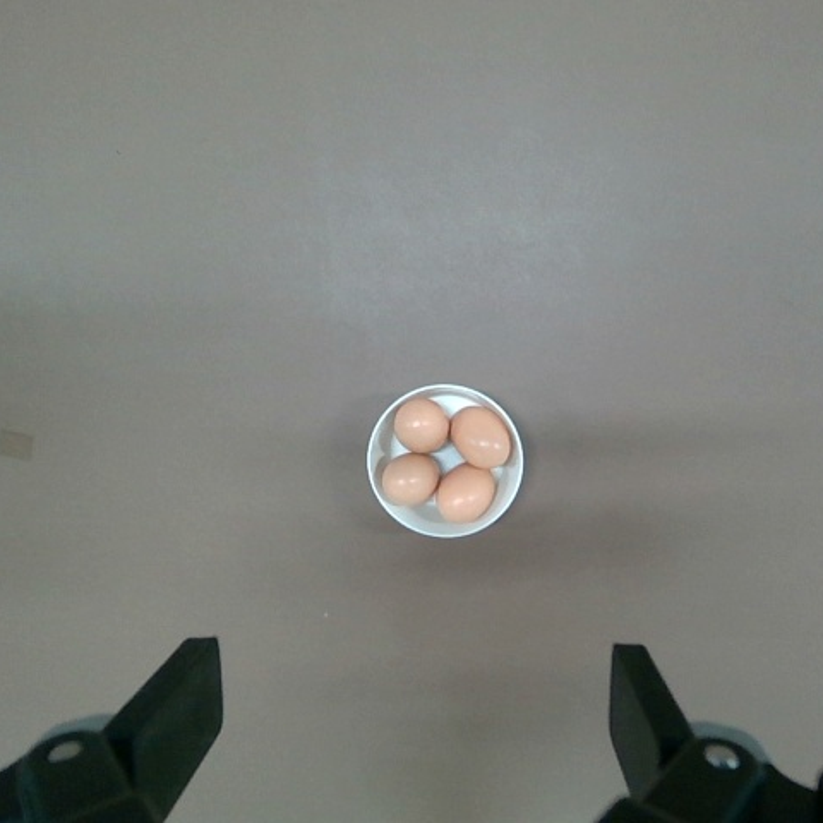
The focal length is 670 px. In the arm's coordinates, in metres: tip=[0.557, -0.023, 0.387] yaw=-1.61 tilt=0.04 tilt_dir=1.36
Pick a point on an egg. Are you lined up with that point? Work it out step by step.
Egg: at (479, 432)
Spot straight below the gripper: (464, 443)
Error right in the image ≈ 0.011 m
Error up in the image ≈ 0.007 m
Image right, in the arm's axes = (cos(yaw), sin(yaw)) = (cos(-1.61), sin(-1.61)) = (-0.039, -0.999)
Image up, in the arm's axes = (-sin(yaw), cos(yaw)) = (0.999, -0.039)
Move = error right * image right + error up * image up = 0.011 * (-0.039, -0.999) + 0.007 * (0.999, -0.039) = (0.007, -0.011) m
New position = tip + move = (0.557, -0.023) + (0.007, -0.011) = (0.564, -0.034) m
Distance to move = sqrt(0.007^2 + (-0.011)^2) = 0.013 m
Lined up (within 0.02 m)? 0.013 < 0.02, so yes
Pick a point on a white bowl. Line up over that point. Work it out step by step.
White bowl: at (420, 518)
Spot straight below the gripper: (464, 443)
Error right in the image ≈ -0.036 m
Error up in the image ≈ -0.060 m
Image right, in the arm's axes = (cos(yaw), sin(yaw)) = (cos(-1.61), sin(-1.61)) = (-0.039, -0.999)
Image up, in the arm's axes = (-sin(yaw), cos(yaw)) = (0.999, -0.039)
Move = error right * image right + error up * image up = -0.036 * (-0.039, -0.999) + (-0.060) * (0.999, -0.039) = (-0.059, 0.038) m
New position = tip + move = (0.557, -0.023) + (-0.059, 0.038) = (0.498, 0.015) m
Distance to move = sqrt((-0.059)^2 + 0.038^2) = 0.070 m
Lined up before the move (within 0.02 m)? 0.070 >= 0.02, so no
